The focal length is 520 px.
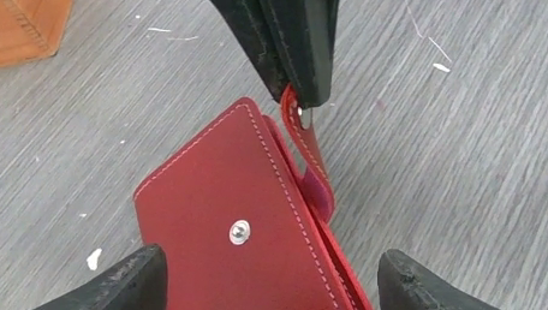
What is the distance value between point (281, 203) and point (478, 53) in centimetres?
13.5

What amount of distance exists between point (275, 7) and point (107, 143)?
0.182 m

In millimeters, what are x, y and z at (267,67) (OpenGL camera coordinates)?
(-2, 22, -138)

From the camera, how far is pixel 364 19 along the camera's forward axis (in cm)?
28.3

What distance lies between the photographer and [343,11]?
0.954 ft

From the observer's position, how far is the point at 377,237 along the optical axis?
204 mm

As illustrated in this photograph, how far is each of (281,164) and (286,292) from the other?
0.150 ft

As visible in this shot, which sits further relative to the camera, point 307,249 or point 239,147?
point 239,147

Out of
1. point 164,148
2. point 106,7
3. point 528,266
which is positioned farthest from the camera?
point 106,7

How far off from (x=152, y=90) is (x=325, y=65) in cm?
17.1

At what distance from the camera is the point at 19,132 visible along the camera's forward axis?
11.81 inches

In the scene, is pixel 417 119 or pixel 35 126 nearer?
pixel 417 119

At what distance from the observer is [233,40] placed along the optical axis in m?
0.300

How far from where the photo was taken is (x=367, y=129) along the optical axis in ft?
0.782

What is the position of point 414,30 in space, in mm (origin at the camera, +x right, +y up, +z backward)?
(71, 63, -268)

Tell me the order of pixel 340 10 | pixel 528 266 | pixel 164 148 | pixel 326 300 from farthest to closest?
1. pixel 340 10
2. pixel 164 148
3. pixel 528 266
4. pixel 326 300

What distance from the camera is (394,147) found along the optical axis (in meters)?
0.228

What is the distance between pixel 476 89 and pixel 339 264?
120 millimetres

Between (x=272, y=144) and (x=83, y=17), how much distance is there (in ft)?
0.739

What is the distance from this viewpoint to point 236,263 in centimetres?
17.5

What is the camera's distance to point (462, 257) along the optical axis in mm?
190

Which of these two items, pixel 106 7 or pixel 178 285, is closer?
pixel 178 285

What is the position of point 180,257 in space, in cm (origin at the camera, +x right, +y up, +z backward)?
(-3.4, -3.8, -19.0)
